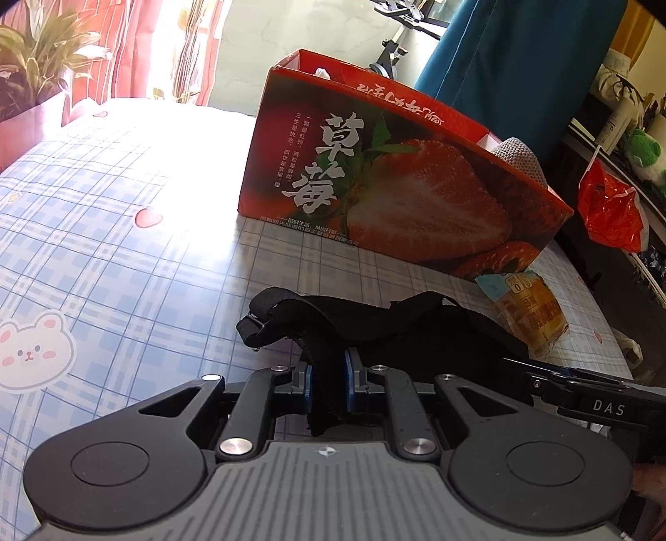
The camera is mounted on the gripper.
how about the surface at x=560, y=276, is it farther than 0.9 m from the camera
A: No
B: Yes
A
Work out how far the surface at x=496, y=265 is from the camera's viewpoint.
A: 0.29 m
B: 0.64 m
A
What's the depth to the surface at x=453, y=122?
A: 0.39 m
B: 0.24 m
A
Where along the depth axis is the surface at x=272, y=68, counting from the camera?
A: 0.34 m
B: 1.46 m
C: 0.71 m
D: 0.17 m
D
What distance separates the surface at x=147, y=172 from the camera?
A: 0.25 m
B: 0.12 m
C: 0.18 m
A
